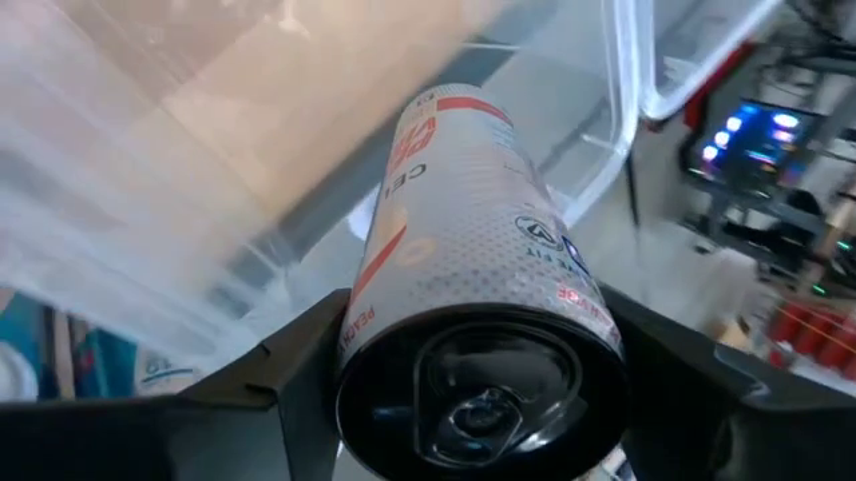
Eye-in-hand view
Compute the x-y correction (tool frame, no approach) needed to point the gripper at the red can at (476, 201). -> Right 0.3 cm, up 2.9 cm.
